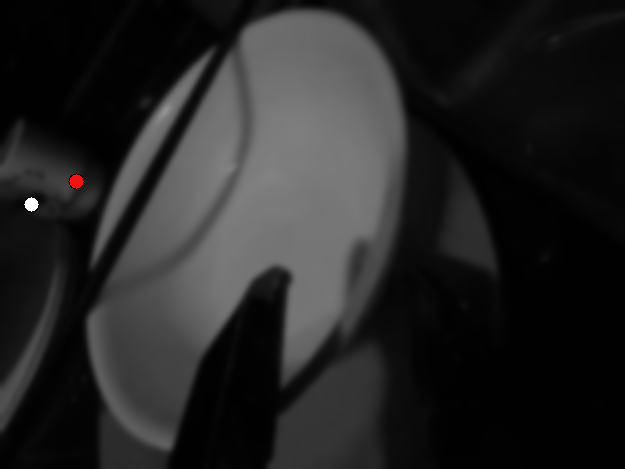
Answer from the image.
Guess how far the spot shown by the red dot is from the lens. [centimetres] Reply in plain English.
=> Its depth is about 35.0 centimetres.
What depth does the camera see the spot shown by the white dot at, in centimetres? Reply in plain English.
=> I'd say 34.2 centimetres.
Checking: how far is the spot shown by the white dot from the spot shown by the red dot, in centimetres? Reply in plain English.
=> Looks like 4.1 centimetres.
